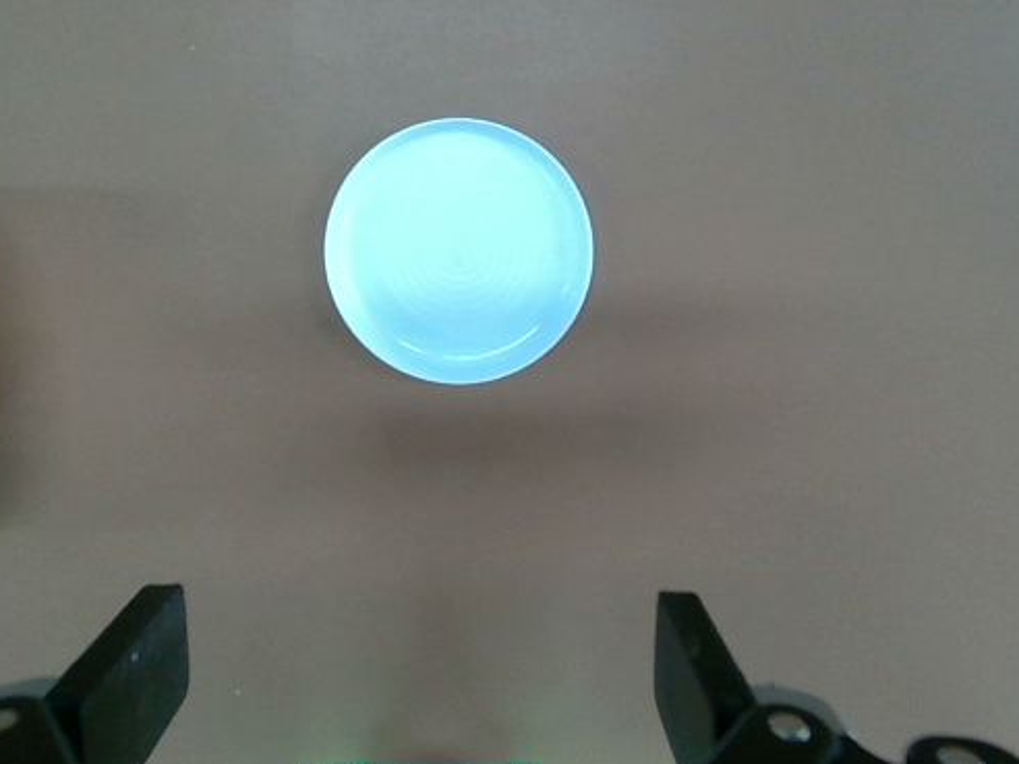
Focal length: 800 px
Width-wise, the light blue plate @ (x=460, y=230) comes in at 0.183 metres.
